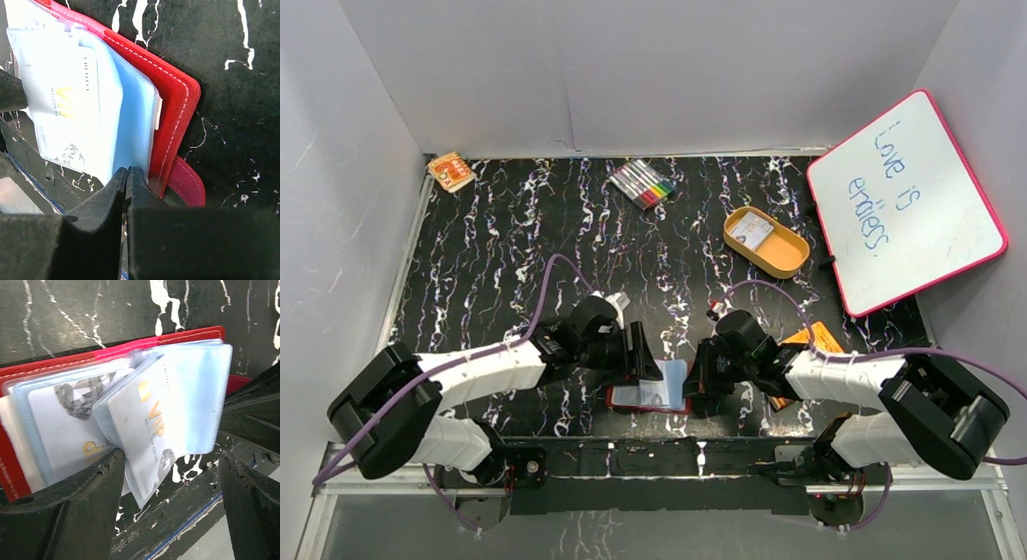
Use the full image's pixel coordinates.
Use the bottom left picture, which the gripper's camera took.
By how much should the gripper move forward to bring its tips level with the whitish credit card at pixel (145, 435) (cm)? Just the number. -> 1.4
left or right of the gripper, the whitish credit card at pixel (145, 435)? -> left
